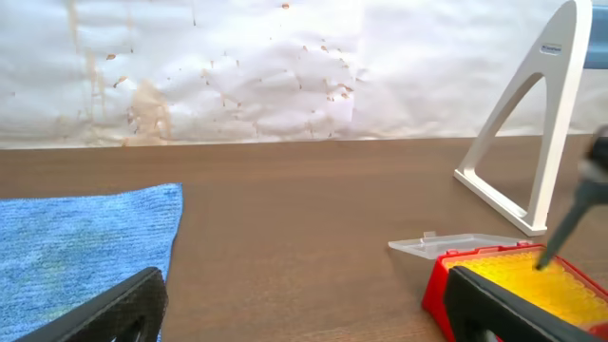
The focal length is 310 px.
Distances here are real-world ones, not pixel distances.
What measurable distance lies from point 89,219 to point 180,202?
0.351ft

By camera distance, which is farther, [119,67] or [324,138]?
[324,138]

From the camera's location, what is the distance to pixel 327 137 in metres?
0.655

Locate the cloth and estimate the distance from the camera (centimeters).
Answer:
(81, 249), 33.4 centimeters

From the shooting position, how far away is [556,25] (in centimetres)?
36.6

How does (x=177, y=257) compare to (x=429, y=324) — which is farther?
(x=177, y=257)

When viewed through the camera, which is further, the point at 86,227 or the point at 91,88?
the point at 91,88

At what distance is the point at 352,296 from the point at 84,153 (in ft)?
1.691

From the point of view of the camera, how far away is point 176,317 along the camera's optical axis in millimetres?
274

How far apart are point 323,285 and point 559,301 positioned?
0.197 meters

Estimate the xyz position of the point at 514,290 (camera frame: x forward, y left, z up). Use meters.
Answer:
(0.251, -0.178, -0.097)

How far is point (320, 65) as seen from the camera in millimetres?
586

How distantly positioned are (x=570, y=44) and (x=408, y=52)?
0.295m

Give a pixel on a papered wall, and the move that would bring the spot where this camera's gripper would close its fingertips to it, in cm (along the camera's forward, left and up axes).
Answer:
(237, 67), offset (46.0, 10.9, 22.5)

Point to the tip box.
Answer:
[520,274]

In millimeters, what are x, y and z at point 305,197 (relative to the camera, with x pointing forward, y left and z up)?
(459, -11, -37)

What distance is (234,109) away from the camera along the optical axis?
0.587 meters

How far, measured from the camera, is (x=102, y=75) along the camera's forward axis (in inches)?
20.26

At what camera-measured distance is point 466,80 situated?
668 millimetres

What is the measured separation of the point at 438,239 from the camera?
0.390 metres
